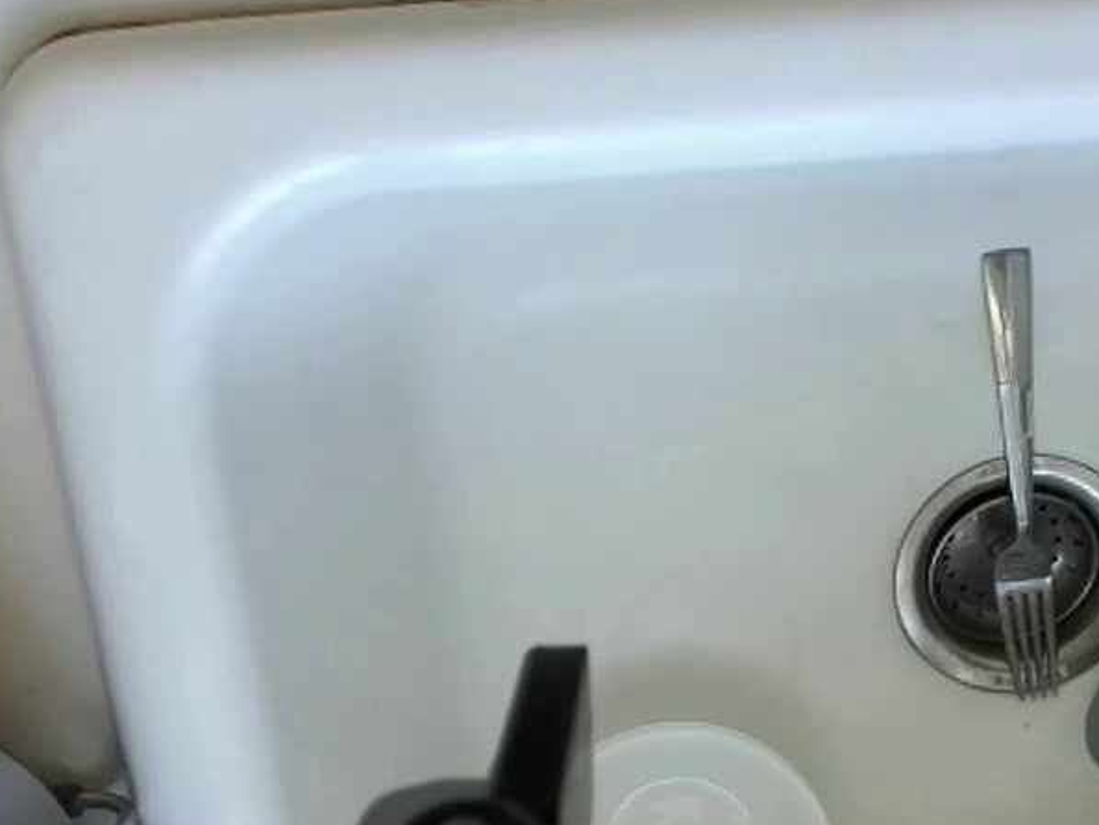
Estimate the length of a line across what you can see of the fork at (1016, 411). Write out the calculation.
Actual size: about 19.7 cm
Edge pixels: (1009, 250), (1029, 697)
Size in the image = sqrt((1029 - 1009)^2 + (697 - 250)^2) = 447 px
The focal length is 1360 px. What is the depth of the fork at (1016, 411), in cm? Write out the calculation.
Distance = focal length * actual size / size in the image = 1360 * 19.7 / 447 = 59.9 cm
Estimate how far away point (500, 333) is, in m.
0.547
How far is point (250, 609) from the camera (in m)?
0.420
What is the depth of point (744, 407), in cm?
56.2
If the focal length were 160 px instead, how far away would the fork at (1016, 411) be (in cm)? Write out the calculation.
Distance = focal length * actual size / size in the image = 160 * 19.7 / 447 = 7.1 cm
